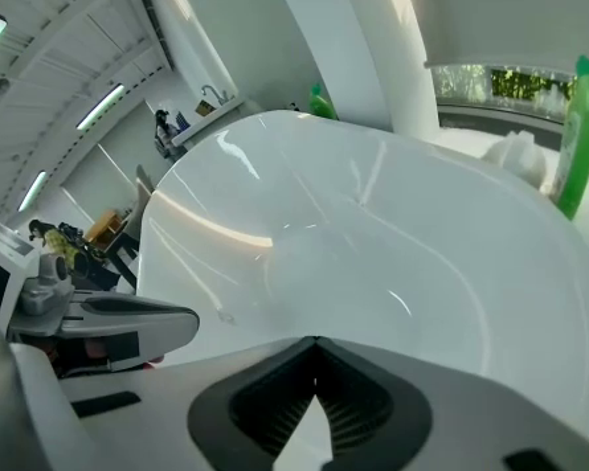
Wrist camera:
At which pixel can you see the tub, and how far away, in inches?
<420, 252>, 15 inches
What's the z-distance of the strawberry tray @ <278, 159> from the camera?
I can't spot any strawberry tray.
